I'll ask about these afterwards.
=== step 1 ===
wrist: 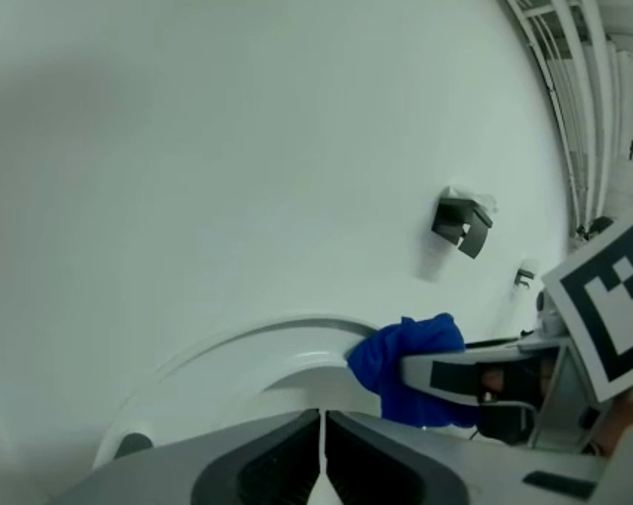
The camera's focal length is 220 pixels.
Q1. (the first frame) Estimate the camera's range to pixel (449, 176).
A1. ~24.7 inches

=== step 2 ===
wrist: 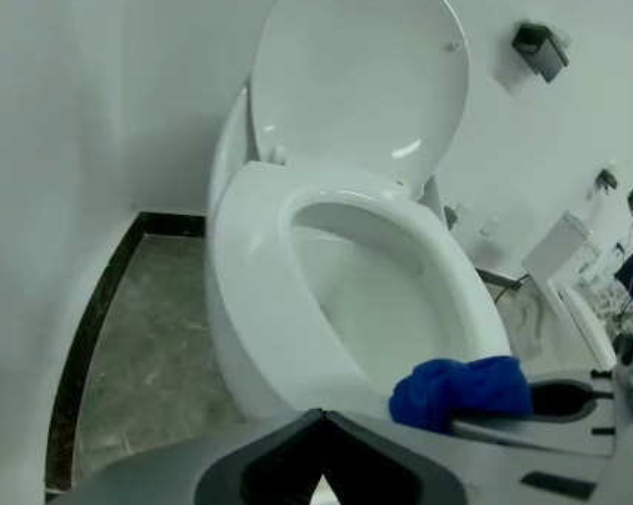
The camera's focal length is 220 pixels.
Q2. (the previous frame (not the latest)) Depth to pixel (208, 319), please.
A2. ~14.3 inches

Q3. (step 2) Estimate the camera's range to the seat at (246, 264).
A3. ~7.2 inches

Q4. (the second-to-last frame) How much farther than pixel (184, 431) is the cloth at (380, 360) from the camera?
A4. ~2.2 inches

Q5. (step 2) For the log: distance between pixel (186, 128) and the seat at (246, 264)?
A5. ~24.4 inches

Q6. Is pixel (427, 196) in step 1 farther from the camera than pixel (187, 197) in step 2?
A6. no

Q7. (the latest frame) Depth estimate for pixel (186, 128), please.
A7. ~22.5 inches

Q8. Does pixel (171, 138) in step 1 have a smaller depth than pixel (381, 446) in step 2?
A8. no

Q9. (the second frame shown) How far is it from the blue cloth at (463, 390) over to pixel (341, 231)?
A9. ~13.4 inches

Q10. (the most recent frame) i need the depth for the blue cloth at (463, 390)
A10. ~3.8 inches

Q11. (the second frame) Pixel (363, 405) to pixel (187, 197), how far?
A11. ~31.1 inches

